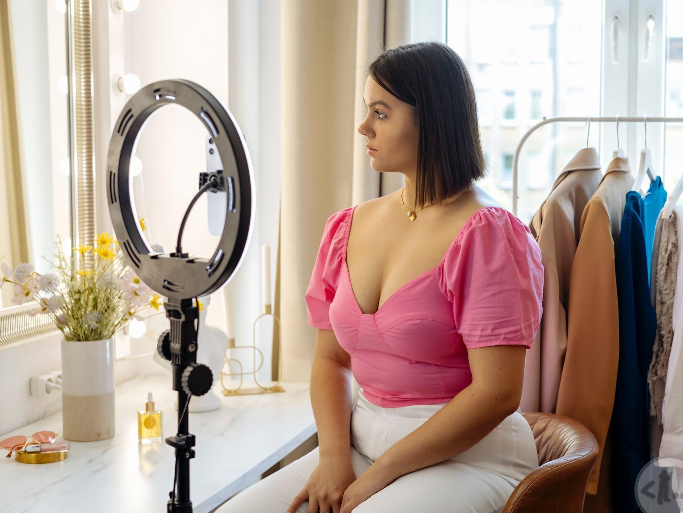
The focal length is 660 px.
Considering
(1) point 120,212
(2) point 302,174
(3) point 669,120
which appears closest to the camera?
(1) point 120,212

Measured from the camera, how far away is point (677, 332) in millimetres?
1417

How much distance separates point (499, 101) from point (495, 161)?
0.61ft

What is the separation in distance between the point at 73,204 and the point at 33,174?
0.17 m

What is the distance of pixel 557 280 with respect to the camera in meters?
1.47

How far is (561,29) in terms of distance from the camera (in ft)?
6.59

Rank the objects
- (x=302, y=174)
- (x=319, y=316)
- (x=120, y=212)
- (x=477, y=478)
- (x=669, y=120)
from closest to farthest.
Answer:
(x=120, y=212)
(x=477, y=478)
(x=319, y=316)
(x=669, y=120)
(x=302, y=174)

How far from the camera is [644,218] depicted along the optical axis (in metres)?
1.58

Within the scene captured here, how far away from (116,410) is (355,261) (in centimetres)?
84

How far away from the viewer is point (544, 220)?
1488 millimetres

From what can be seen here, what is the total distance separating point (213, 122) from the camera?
60 cm

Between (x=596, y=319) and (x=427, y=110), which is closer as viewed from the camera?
(x=427, y=110)

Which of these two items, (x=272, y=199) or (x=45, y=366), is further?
(x=272, y=199)

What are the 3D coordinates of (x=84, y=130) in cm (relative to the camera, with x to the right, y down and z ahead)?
(-69, -34, 176)

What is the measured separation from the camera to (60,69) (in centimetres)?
169

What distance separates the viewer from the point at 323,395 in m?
1.27

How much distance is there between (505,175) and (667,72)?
0.54 meters

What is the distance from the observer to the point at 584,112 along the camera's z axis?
2017mm

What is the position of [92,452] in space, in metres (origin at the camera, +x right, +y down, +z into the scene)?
(-0.52, 0.41, 1.38)

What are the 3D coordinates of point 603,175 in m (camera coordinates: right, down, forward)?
(0.64, -0.20, 1.61)

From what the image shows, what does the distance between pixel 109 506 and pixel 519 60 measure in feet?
5.54

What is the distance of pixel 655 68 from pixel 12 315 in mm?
1847

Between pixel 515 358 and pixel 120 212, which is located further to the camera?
pixel 515 358
